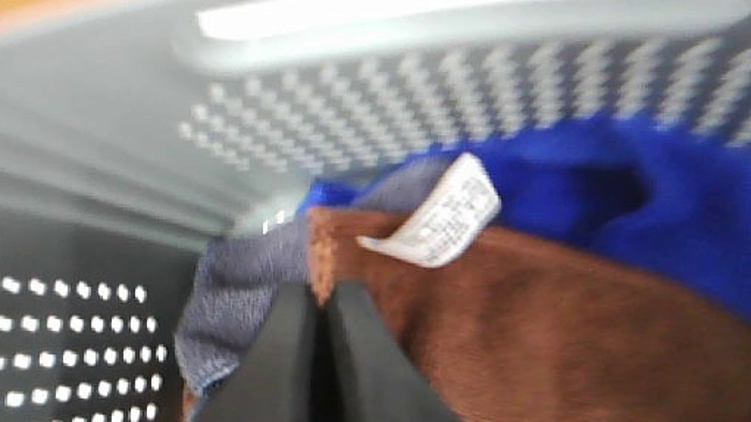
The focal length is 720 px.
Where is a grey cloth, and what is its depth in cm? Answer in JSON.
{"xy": [241, 269], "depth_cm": 25.7}
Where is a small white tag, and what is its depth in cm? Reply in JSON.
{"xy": [463, 203], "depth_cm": 21.0}
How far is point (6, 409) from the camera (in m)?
0.201
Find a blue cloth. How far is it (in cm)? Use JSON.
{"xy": [673, 203], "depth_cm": 19.8}
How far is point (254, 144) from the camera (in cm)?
23.7
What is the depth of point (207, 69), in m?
0.181
